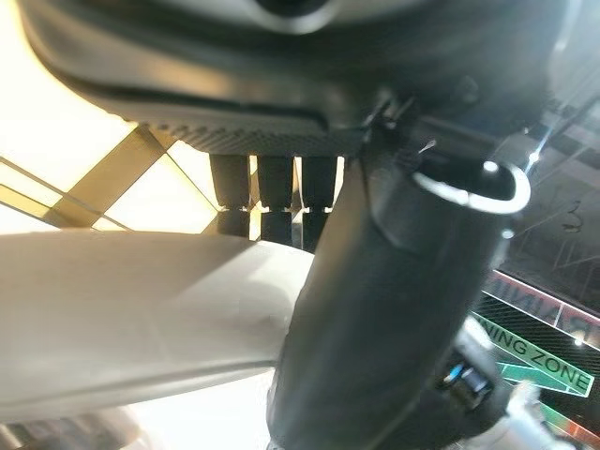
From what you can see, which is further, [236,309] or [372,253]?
[236,309]

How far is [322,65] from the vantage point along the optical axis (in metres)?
0.047

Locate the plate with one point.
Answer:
(131, 308)

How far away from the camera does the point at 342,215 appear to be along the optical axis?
0.203ft

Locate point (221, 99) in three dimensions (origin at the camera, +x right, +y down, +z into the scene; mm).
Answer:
(-17, -26, 54)

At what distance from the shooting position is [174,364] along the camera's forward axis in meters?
0.082

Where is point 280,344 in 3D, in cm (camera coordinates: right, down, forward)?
(-0.9, 3.2, 8.5)

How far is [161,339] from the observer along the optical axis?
81 millimetres

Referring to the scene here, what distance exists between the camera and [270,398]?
0.089 meters

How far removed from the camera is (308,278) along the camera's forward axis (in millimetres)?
72

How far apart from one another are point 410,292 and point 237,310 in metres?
0.051

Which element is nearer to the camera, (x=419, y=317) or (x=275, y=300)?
(x=419, y=317)

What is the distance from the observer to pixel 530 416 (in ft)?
0.704

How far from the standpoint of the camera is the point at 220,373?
8.3 centimetres

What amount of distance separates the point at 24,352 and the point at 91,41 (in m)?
0.079

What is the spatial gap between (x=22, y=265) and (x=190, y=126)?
0.206 feet

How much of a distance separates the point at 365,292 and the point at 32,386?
0.295 feet

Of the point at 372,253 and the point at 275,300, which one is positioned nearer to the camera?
the point at 372,253
